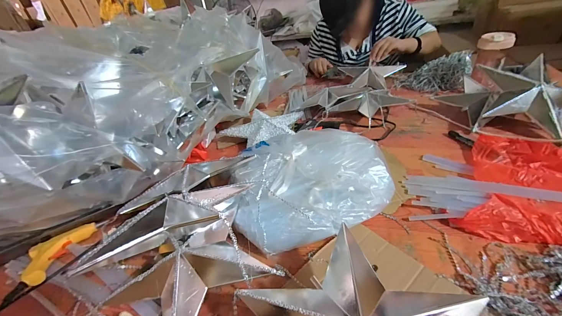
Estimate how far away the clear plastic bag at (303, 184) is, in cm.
46.7
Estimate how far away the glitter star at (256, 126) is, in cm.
72.4
